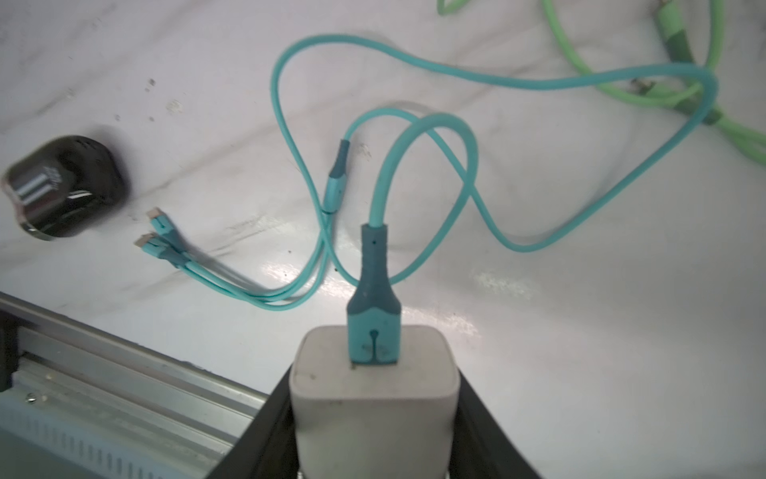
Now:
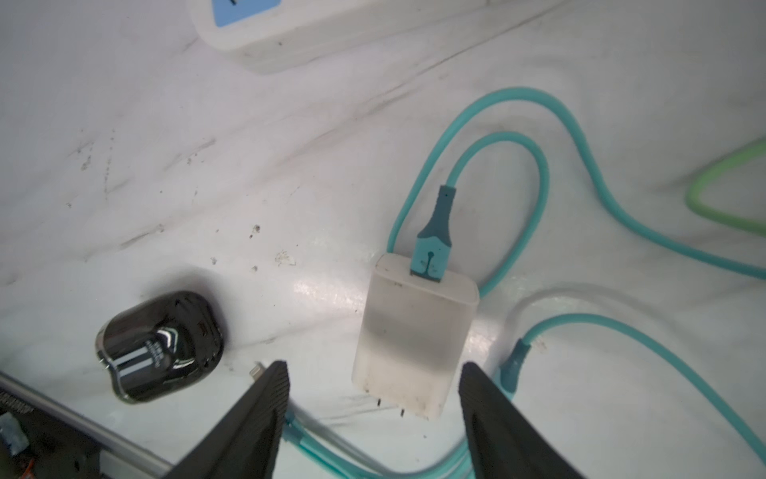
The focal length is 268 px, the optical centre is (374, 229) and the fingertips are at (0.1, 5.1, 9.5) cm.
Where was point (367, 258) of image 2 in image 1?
[242, 98]
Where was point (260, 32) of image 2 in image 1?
out of view
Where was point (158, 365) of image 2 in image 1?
[57, 189]
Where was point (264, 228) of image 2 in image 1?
[157, 81]
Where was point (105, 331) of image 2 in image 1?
[9, 172]
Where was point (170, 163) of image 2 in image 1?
[77, 30]
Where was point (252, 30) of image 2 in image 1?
out of view
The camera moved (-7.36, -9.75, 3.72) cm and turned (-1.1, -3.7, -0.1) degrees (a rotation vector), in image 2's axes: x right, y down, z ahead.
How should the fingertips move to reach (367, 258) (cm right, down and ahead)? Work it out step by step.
Match in image 1: (242, 98)
Lens distortion: small, but non-square pixels can throw off triangulation
Estimated depth ≈ 14.2 cm
Right of the camera ≈ -0.3 cm
Down from the camera ≈ 1.4 cm
From the fingertips = (right, down, depth) − fingertips = (-0.3, 1.4, 14.2) − (0.1, 5.1, 9.5) = (-0.4, -3.7, 4.7) cm
Between the fingers? no
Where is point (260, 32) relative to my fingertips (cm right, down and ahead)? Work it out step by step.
Match in image 1: out of view, so can't triangulate
Estimated depth ≈ 11.4 cm
Right of the camera ≈ -4.8 cm
Down from the camera ≈ -7.8 cm
From the fingertips = (right, down, depth) − fingertips = (-4.8, -7.8, 11.4) − (0.1, 5.1, 9.5) = (-4.9, -12.9, 1.9) cm
Between the fingers? no
